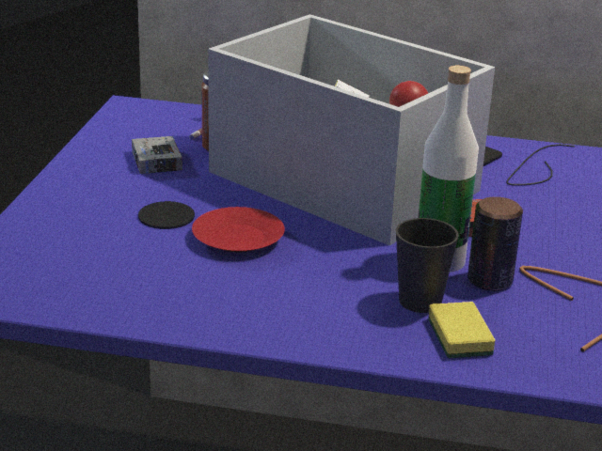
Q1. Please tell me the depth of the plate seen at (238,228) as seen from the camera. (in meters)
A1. Approximately 1.77 m

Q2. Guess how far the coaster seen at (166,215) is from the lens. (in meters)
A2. Approximately 1.80 m

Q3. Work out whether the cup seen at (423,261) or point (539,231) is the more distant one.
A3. Point (539,231)

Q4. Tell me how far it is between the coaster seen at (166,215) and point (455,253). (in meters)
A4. Approximately 0.46 m

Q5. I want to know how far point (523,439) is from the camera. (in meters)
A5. Approximately 2.68 m

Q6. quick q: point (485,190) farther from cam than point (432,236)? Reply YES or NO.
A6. YES

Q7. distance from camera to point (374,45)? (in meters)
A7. Approximately 1.95 m

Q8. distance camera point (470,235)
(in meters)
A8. Approximately 1.77 m

